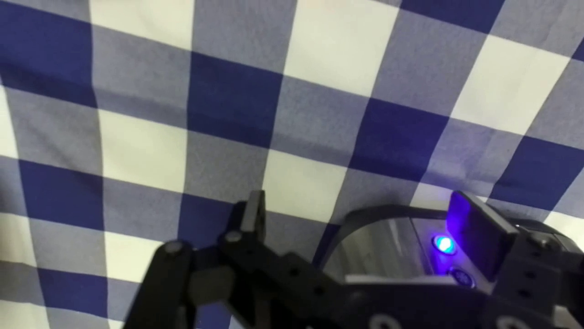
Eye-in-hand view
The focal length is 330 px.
(1) is there a blue light here
(yes/no)
Solution: yes
(2) I want the one farther from the camera, the surface at (173,200) or the surface at (257,191). Tell me briefly.
Solution: The surface at (173,200) is further.
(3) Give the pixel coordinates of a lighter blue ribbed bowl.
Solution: I don't see the lighter blue ribbed bowl anywhere in the frame.
